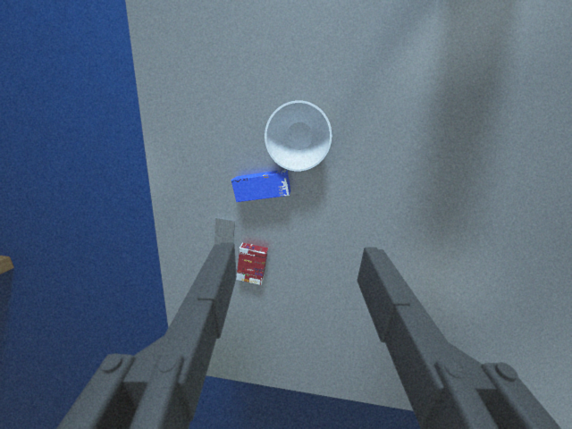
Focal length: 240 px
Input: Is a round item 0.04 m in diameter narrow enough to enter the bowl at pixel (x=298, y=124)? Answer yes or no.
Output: yes
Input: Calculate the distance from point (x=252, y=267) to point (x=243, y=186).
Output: 0.15 m
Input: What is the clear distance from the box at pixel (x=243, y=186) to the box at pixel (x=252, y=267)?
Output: 0.08 m
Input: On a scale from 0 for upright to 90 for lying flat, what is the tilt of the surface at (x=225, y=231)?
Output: 90 deg
